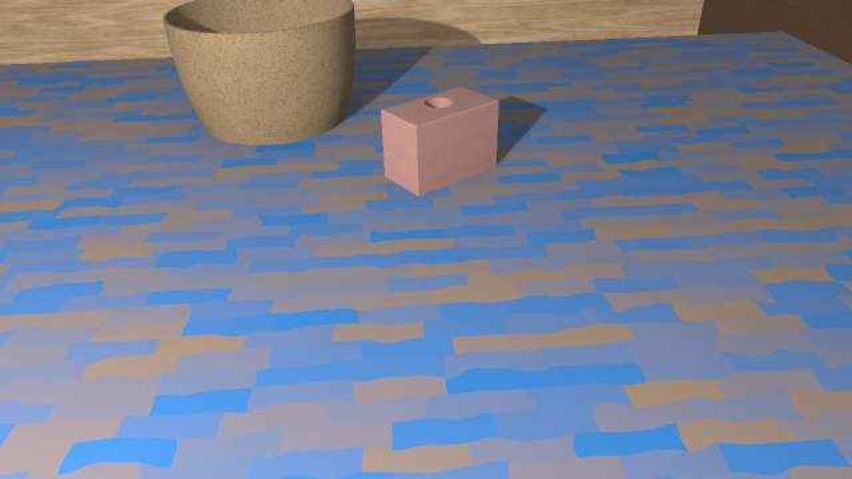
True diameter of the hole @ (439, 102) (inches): 0.7
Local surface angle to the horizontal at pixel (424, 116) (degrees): 1
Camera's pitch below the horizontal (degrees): 32
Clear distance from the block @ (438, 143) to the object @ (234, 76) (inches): 3.0
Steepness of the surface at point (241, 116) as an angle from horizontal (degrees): 77
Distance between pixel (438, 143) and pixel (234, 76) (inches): 5.9
